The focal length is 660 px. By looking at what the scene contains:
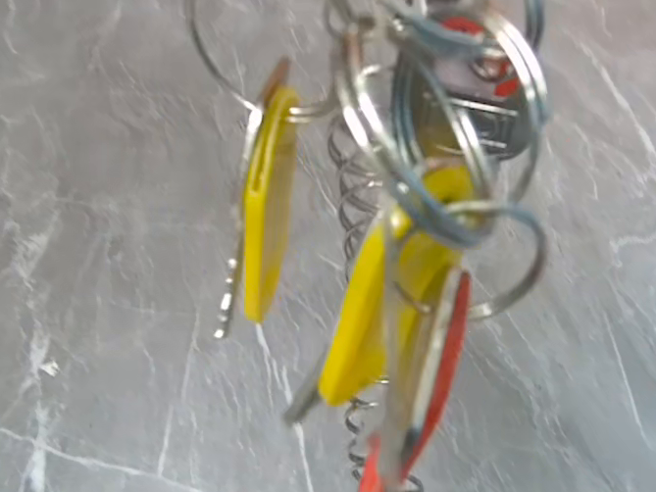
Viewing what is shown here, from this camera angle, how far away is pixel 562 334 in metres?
0.31

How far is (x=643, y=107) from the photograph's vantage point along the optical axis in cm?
41.1

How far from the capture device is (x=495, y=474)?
272 mm

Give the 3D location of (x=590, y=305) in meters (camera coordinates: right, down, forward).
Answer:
(0.134, 0.028, 0.321)

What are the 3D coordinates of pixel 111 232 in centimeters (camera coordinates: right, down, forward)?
(-10.8, -0.6, 35.2)

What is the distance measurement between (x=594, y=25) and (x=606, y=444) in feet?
1.00

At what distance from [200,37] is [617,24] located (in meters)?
0.29

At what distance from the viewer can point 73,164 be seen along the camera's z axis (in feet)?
1.24

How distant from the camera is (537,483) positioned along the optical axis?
0.27 m

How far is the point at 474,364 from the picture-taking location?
0.30 metres

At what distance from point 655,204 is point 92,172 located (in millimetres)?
314

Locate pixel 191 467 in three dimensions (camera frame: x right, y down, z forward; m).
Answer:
(-0.054, 0.086, 0.278)

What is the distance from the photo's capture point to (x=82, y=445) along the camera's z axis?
0.28 meters

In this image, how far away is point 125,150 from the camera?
15.21 inches

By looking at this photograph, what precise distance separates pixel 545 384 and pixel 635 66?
0.822 feet

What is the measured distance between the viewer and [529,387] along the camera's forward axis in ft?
0.97
